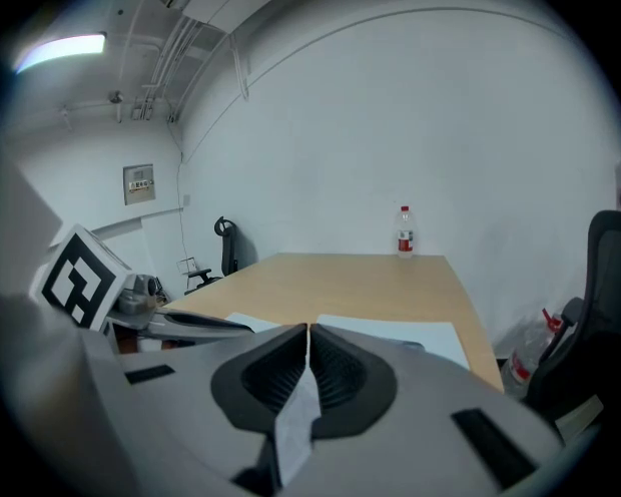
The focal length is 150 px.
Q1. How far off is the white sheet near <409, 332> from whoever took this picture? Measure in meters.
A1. 0.199

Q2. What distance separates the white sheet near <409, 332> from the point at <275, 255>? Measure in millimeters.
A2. 941

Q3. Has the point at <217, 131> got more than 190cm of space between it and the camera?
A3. No.

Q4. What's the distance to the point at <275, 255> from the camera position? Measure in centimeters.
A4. 104.5

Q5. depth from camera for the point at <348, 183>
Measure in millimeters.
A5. 710

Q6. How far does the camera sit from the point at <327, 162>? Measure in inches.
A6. 28.7

